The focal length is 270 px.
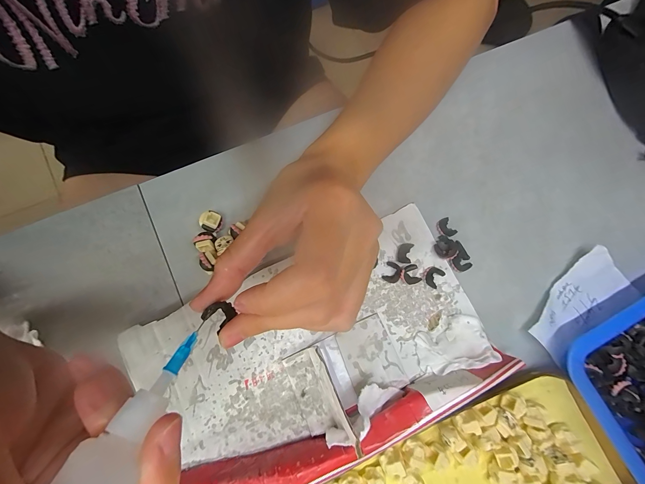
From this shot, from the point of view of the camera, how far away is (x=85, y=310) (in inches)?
7.78

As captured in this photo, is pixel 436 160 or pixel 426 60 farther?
pixel 436 160

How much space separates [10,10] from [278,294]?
257 millimetres

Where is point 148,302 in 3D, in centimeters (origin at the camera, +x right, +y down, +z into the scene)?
(-12.7, 4.5, 20.1)

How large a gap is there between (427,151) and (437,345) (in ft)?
0.533

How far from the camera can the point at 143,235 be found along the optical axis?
212 millimetres

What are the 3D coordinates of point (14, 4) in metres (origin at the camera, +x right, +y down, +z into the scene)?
(-0.197, -0.152, 0.176)

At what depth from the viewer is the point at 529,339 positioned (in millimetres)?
208

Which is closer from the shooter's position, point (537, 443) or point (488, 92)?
point (537, 443)

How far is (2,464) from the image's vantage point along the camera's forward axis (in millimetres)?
82

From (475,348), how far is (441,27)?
239 millimetres

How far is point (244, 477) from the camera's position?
0.157 meters

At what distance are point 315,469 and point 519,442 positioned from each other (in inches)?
5.33

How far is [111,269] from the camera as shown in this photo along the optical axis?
205mm

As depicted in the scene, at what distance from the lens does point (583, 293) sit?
0.713ft

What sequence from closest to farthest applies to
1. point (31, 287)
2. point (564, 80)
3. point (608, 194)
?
1. point (31, 287)
2. point (608, 194)
3. point (564, 80)

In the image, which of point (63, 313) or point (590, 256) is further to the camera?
point (590, 256)

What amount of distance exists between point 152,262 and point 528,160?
331 mm

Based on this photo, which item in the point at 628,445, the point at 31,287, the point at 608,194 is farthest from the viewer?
the point at 608,194

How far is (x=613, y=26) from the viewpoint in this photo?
26.6 centimetres

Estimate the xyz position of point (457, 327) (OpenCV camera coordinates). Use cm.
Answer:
(9.9, 6.3, 20.1)

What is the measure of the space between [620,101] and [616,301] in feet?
0.644

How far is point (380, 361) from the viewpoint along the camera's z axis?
7.62 inches
